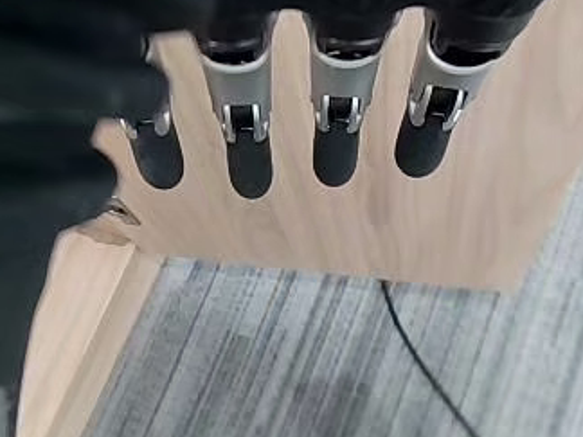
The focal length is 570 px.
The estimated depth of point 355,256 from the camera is 592 mm.
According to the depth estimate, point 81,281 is 632 mm from the camera.
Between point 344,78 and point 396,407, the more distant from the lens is point 396,407.
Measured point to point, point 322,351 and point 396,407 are 100 mm apart.
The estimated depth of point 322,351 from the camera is 643 mm.
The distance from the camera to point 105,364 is 640 mm.
